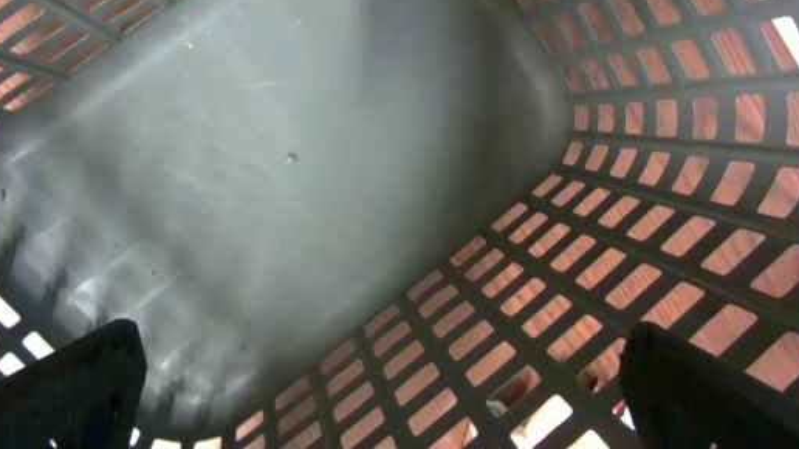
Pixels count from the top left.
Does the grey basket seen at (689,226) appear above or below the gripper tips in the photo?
above
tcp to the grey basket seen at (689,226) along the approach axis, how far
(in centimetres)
14.0 cm
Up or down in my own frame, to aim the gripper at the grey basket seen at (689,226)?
down
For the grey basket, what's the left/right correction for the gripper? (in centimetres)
right: 15.5 cm
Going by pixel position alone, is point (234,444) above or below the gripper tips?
below
